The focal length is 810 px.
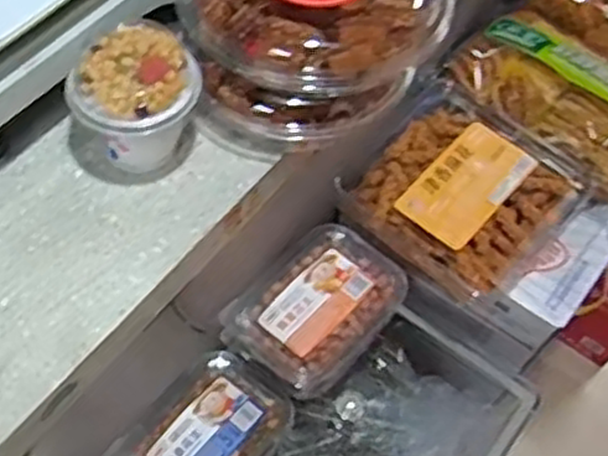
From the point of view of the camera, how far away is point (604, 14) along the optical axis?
0.982 meters

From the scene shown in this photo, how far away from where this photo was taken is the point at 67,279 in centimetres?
57.1

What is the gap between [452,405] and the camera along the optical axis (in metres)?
0.949

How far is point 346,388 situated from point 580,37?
0.478 m

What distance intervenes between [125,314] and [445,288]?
38.5 cm

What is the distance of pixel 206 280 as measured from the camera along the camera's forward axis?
81.5cm

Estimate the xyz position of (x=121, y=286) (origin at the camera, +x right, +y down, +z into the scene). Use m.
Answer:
(-0.133, 0.043, 0.575)

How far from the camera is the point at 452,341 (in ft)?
3.073

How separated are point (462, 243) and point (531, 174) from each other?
12.0cm

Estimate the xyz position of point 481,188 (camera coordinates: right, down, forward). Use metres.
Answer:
(0.181, -0.040, 0.875)

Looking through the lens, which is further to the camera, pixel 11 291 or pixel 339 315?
pixel 339 315

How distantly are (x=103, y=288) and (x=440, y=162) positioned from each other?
0.440 metres

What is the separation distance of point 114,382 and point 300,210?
26.6cm

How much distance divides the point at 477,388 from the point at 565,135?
0.974 ft

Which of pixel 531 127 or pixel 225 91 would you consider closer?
pixel 225 91

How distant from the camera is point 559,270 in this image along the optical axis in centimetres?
91.2

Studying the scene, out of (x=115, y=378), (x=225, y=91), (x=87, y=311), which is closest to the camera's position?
(x=87, y=311)

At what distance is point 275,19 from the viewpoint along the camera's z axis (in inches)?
23.18

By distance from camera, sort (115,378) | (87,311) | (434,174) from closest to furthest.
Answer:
(87,311), (115,378), (434,174)

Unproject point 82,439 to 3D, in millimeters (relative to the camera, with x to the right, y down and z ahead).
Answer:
(-208, 198, 729)

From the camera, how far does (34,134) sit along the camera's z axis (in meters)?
0.625

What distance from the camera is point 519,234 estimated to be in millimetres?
888

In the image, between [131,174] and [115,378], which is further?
[115,378]
